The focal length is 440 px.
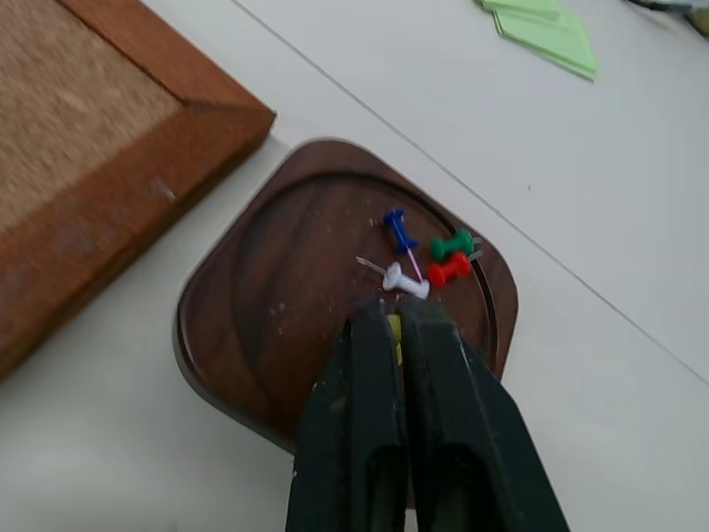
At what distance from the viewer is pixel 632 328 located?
0.201 meters

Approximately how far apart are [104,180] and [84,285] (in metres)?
0.028

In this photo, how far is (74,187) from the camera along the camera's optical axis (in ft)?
0.333

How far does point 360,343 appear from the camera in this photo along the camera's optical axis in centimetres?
7.3

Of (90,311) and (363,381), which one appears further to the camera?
(90,311)

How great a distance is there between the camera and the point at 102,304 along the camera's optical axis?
0.335 ft

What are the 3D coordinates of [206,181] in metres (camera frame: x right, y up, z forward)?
(-0.039, 0.024, 0.120)

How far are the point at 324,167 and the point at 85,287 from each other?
3.02 inches

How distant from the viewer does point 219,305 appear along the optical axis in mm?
107

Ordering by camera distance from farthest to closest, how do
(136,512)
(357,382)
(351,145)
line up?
1. (351,145)
2. (136,512)
3. (357,382)

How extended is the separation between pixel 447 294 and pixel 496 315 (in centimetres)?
2.0

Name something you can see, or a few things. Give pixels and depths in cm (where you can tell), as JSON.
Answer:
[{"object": "yellow pushpin", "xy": [396, 327]}, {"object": "dark brown tray", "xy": [277, 323], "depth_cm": 11.3}]

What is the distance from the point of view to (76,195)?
101mm

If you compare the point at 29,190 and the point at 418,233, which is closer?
the point at 29,190

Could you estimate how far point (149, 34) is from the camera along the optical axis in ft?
0.418

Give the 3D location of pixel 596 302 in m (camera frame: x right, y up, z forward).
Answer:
(0.114, -0.016, 0.197)

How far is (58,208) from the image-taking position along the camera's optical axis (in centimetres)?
9.8

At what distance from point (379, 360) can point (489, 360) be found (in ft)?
0.285
